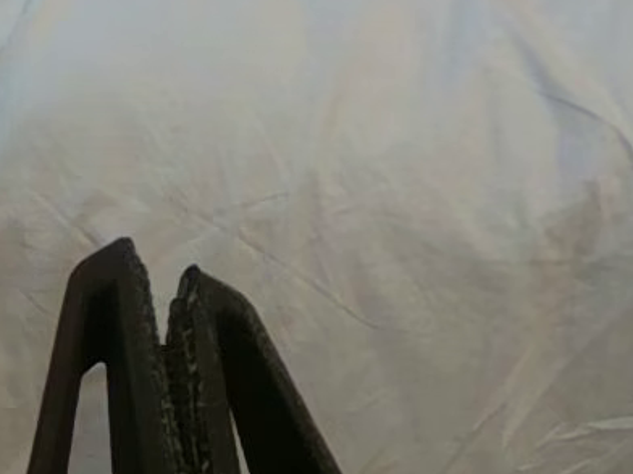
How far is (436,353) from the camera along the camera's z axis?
0.614 metres

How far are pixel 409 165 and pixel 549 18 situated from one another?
5.31 inches

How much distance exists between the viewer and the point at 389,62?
24.84 inches

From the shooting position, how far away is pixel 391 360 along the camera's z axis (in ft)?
2.007

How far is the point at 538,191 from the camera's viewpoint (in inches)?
24.10

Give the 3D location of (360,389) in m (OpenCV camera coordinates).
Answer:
(0.023, 0.088, 0.613)

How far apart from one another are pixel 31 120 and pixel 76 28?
67 mm

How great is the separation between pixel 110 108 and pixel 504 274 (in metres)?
0.237

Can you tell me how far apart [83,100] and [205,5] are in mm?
101

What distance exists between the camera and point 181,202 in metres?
0.586

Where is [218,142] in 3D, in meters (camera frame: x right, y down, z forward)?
(-0.056, -0.053, 0.592)

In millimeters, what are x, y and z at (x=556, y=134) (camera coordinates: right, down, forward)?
(126, -55, 622)

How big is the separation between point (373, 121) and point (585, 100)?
11.7 centimetres

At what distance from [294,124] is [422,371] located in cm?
15.8

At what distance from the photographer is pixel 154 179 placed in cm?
58.4

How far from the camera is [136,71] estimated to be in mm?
597

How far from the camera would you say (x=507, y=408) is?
631mm

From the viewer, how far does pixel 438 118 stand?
61.8 cm
